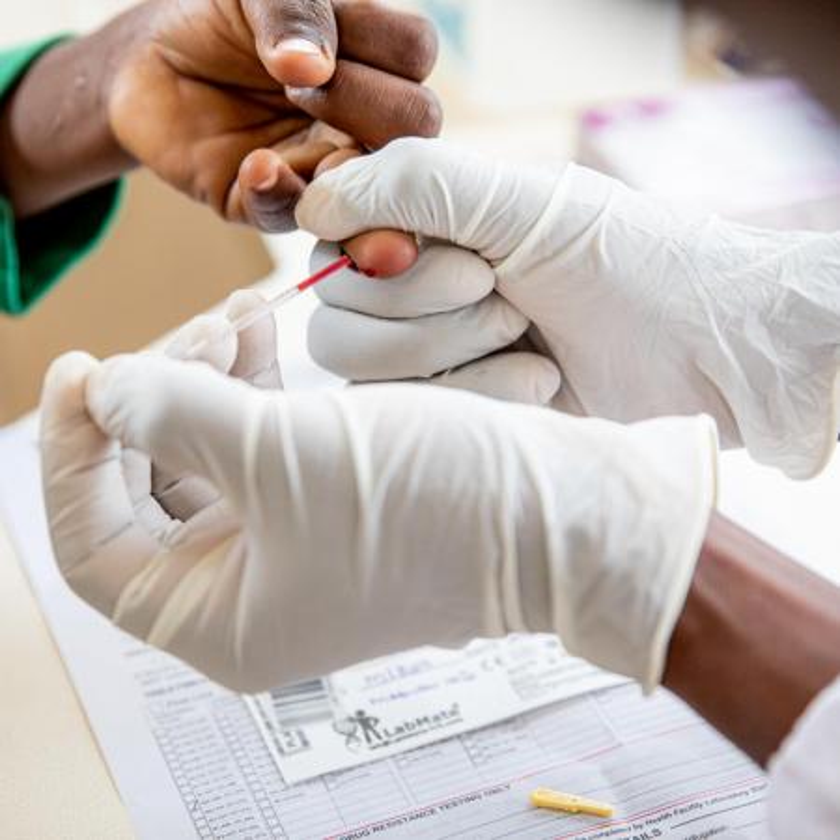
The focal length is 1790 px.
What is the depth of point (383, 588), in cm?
46.6
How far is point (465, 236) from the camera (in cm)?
54.0
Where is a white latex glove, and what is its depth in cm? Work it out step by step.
Position in the image: (372, 518)
Endpoints: (47, 495), (697, 546)
Size in pixels = √((697 - 47)² + (546 - 495)²) = 652 px
Physical size ≈ 17.0 cm
Distance from the camera = focal length · physical size / size in pixels = 1790 · 17.0 / 652 = 46.7 cm
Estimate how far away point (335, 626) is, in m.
0.470
